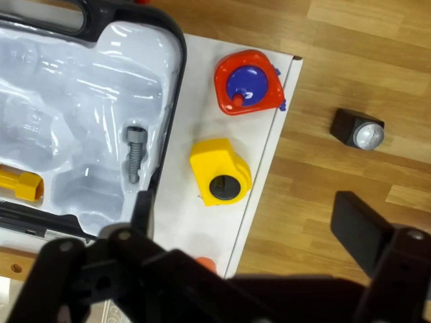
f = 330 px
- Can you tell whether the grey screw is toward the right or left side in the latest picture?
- Left.
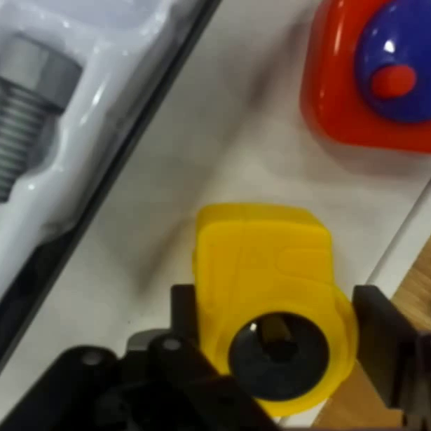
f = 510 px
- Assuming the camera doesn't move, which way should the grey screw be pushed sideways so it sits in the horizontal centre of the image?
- Right.
